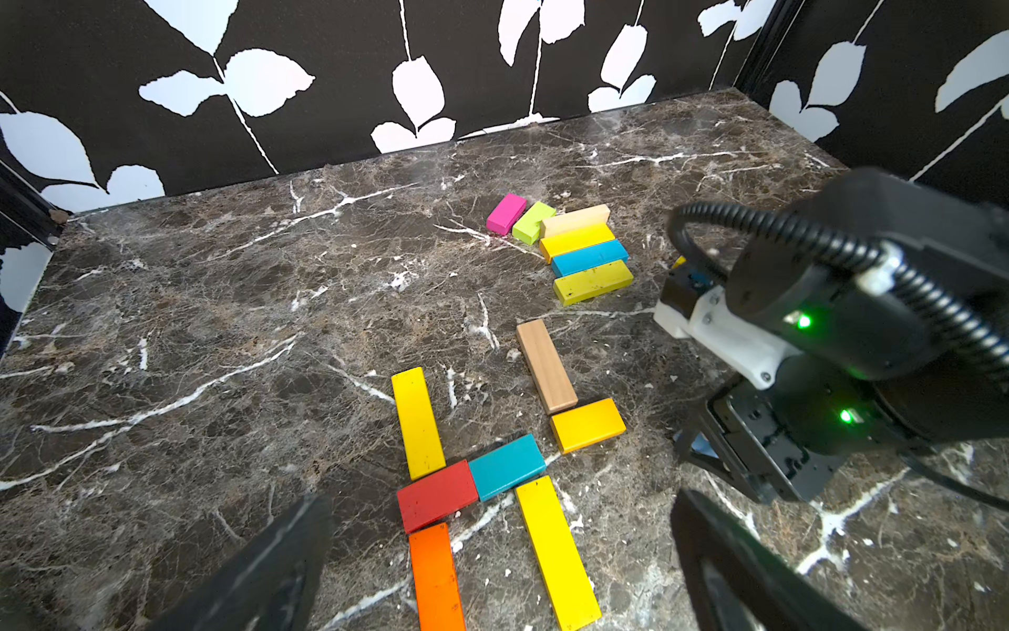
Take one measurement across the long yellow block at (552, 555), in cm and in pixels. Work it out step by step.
Real size ≈ 2.9 cm
Edge pixels: (538, 561), (576, 547)
Size in the image = √((576 − 538)² + (561 − 547)²) = 40 px
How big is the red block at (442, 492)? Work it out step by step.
Real size ≈ 5.8 cm
Edge pixels: (401, 513), (471, 478)
Size in the image = √((471 − 401)² + (513 − 478)²) = 78 px
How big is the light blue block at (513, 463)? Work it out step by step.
Real size ≈ 5.8 cm
Edge pixels: (475, 482), (540, 451)
Size in the image = √((540 − 475)² + (482 − 451)²) = 72 px
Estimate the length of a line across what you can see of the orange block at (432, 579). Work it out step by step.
Real size ≈ 2.9 cm
Edge pixels: (414, 583), (456, 576)
Size in the image = √((456 − 414)² + (583 − 576)²) = 43 px
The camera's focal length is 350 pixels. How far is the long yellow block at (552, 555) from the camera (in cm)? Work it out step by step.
Depth = focal length × real size ÷ size in the image = 350 × 2.9 ÷ 40 = 25.4 cm
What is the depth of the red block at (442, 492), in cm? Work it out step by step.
Depth = focal length × real size ÷ size in the image = 350 × 5.8 ÷ 78 = 26.0 cm
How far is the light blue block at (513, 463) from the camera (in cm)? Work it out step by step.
Depth = focal length × real size ÷ size in the image = 350 × 5.8 ÷ 72 = 28.2 cm
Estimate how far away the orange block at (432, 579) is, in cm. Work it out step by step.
Depth = focal length × real size ÷ size in the image = 350 × 2.9 ÷ 43 = 23.6 cm
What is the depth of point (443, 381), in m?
0.348
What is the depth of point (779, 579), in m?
0.063
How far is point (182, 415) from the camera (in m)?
0.325
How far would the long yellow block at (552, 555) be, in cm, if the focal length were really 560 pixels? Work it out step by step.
Depth = focal length × real size ÷ size in the image = 560 × 2.9 ÷ 40 = 40.6 cm
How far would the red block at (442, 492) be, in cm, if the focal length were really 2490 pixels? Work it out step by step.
Depth = focal length × real size ÷ size in the image = 2490 × 5.8 ÷ 78 = 185.2 cm
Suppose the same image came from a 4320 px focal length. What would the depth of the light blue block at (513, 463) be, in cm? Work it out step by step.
Depth = focal length × real size ÷ size in the image = 4320 × 5.8 ÷ 72 = 348.0 cm
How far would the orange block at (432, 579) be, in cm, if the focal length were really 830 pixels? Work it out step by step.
Depth = focal length × real size ÷ size in the image = 830 × 2.9 ÷ 43 = 56.0 cm
